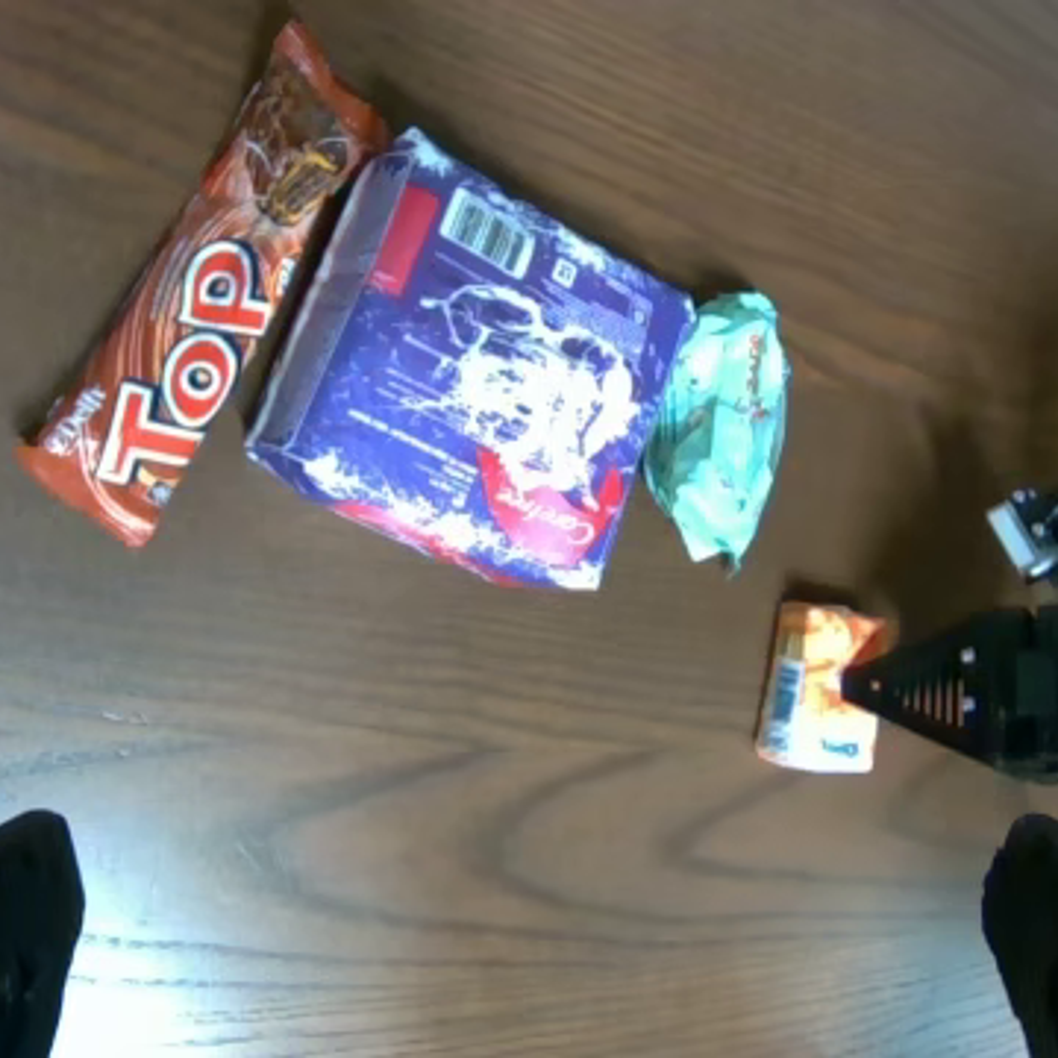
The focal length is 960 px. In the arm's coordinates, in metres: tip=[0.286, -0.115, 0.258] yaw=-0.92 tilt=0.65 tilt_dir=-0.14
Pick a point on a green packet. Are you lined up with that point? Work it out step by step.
Green packet: pixel (715, 442)
Going straight down, the gripper lands at: (159, 614)
Gap right in the picture: about 0.202 m
Gap up in the picture: about 0.065 m
Picture right, in the arm's axes = (cos(yaw), sin(yaw)) = (cos(-0.92), sin(-0.92)) = (0.606, -0.796)
Picture up, in the arm's axes = (-sin(yaw), cos(yaw)) = (0.796, 0.606)
Move = gap right * picture right + gap up * picture up = 0.202 * (0.606, -0.796) + 0.065 * (0.796, 0.606) = (0.174, -0.121) m
New position = tip + move = (0.286, -0.115) + (0.174, -0.121) = (0.460, -0.236) m
Length of the move = sqrt(0.174^2 + (-0.121)^2) = 0.212 m
Lined up (within 0.02 m)? 0.212 >= 0.02, so no
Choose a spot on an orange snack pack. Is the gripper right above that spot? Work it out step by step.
Orange snack pack: pixel (107, 454)
Going straight down, the gripper lands at: (159, 614)
Gap right in the picture: about -0.018 m
Gap up in the picture: about 0.054 m
Picture right, in the arm's axes = (cos(yaw), sin(yaw)) = (cos(-0.92), sin(-0.92)) = (0.606, -0.796)
Picture up, in the arm's axes = (-sin(yaw), cos(yaw)) = (0.796, 0.606)
Move = gap right * picture right + gap up * picture up = -0.018 * (0.606, -0.796) + 0.054 * (0.796, 0.606) = (0.032, 0.047) m
New position = tip + move = (0.286, -0.115) + (0.032, 0.047) = (0.318, -0.068) m
Length of the move = sqrt(0.032^2 + 0.047^2) = 0.057 m
Lined up (within 0.02 m)? 0.057 >= 0.02, so no
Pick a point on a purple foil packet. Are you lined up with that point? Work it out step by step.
Purple foil packet: pixel (468, 383)
Going straight down, the gripper lands at: (159, 614)
Gap right in the picture: about 0.089 m
Gap up in the picture: about 0.079 m
Picture right, in the arm's axes = (cos(yaw), sin(yaw)) = (cos(-0.92), sin(-0.92)) = (0.606, -0.796)
Picture up, in the arm's axes = (-sin(yaw), cos(yaw)) = (0.796, 0.606)
Move = gap right * picture right + gap up * picture up = 0.089 * (0.606, -0.796) + 0.079 * (0.796, 0.606) = (0.117, -0.023) m
New position = tip + move = (0.286, -0.115) + (0.117, -0.023) = (0.403, -0.138) m
Length of the move = sqrt(0.117^2 + (-0.023)^2) = 0.119 m
Lined up (within 0.02 m)? 0.119 >= 0.02, so no
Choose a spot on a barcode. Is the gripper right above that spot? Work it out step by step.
Barcode: pixel (480, 230)
Going straight down, the gripper lands at: (159, 614)
Gap right in the picture: about 0.092 m
Gap up in the picture: about 0.130 m
Picture right, in the arm's axes = (cos(yaw), sin(yaw)) = (cos(-0.92), sin(-0.92)) = (0.606, -0.796)
Picture up, in the arm's axes = (-sin(yaw), cos(yaw)) = (0.796, 0.606)
Move = gap right * picture right + gap up * picture up = 0.092 * (0.606, -0.796) + 0.130 * (0.796, 0.606) = (0.159, 0.006) m
New position = tip + move = (0.286, -0.115) + (0.159, 0.006) = (0.445, -0.109) m
Length of the move = sqrt(0.159^2 + 0.006^2) = 0.159 m
Lined up (within 0.02 m)? 0.159 >= 0.02, so no
